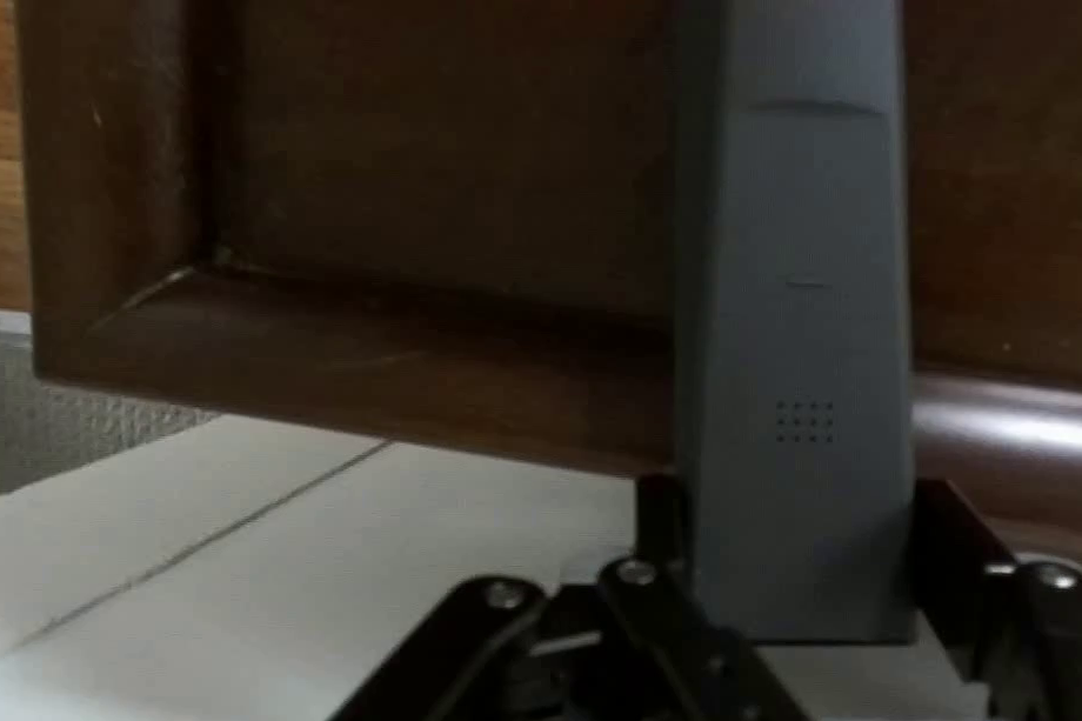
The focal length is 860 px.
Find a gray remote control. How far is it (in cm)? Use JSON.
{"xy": [808, 341], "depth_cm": 16.1}
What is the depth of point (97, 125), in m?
0.207
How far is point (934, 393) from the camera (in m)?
0.204
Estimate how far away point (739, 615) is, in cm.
15.8
